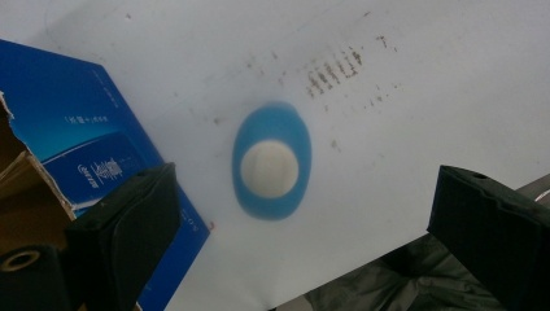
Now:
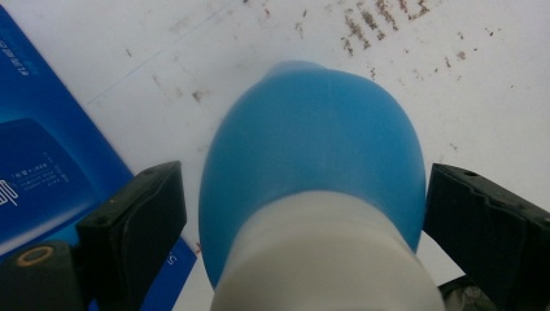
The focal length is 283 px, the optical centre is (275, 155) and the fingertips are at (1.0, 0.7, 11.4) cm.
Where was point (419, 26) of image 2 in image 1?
[352, 82]
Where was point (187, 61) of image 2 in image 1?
[211, 100]
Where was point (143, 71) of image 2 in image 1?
[183, 106]
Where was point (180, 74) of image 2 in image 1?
[207, 108]
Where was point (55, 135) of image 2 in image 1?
[132, 142]
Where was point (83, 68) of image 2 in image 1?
[146, 103]
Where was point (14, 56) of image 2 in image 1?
[112, 96]
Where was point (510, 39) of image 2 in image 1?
[407, 90]
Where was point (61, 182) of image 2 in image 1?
[138, 168]
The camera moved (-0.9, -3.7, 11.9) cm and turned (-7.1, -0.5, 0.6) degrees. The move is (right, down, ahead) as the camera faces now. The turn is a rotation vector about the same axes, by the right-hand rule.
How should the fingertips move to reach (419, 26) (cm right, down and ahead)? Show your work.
In image 1: (352, 82)
Lens distortion: small
Without the rotation = (352, 82) rotated by (7.1, 0.5, -0.6) degrees = (357, 42)
Shift in x = 357 - 419 = -62 px
Pixels from centre = 357 - 275 = 82 px
Depth = (focal length * move right - pixels from centre * move ahead) / shift = (283 * (-0.9) - 82 * 11.9) / (-62) = (-254.7 - 975.8) / (-62) = -1230.5 / (-62) = 19.8 cm
Right of the camera ~ 10.2 cm
Down from the camera ~ -9.2 cm
Offset = (right, down, depth) - fingertips = (10.2, -9.2, 19.8) - (1.0, 0.7, 11.4) = (9.2, -9.9, 8.4) cm
Is that point where the fingertips would close? no
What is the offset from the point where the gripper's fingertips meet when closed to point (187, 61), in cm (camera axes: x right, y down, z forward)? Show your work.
In image 1: (211, 100)
Lens distortion: small
Without the rotation = (211, 100) rotated by (7.1, 0.5, -0.6) degrees = (211, 63)
Shift in x = 211 - 187 = 24 px
Pixels from centre = 211 - 275 = -64 px
Depth = (focal length * move right - pixels from centre * move ahead) / shift = (283 * (-0.9) - (-64) * 11.9) / 24 = (-254.7 - (-761.6)) / 24 = 506.9 / 24 = 21.1 cm
Right of the camera = (x - centre x) * depth / focal length = (187 - 275) * 21.1 / 283 = -6.6 cm
Down from the camera = (y - centre y) * depth / focal length = (61 - 155) * 21.1 / 283 = -7.0 cm
Offset = (right, down, depth) - fingertips = (-6.6, -7.0, 21.1) - (1.0, 0.7, 11.4) = (-7.6, -7.7, 9.7) cm
Is that point where the fingertips would close? no
